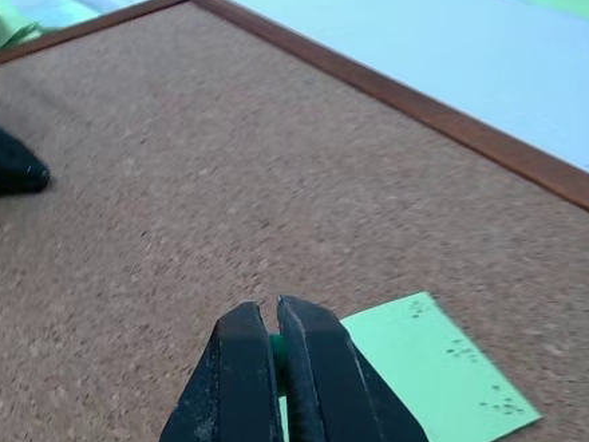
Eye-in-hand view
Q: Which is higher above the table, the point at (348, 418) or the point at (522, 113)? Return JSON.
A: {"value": "point at (348, 418)"}
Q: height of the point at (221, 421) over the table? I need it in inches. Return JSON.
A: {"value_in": 3.0}
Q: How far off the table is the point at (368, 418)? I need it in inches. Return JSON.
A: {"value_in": 3.0}
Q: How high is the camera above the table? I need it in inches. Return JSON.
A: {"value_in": 5.5}
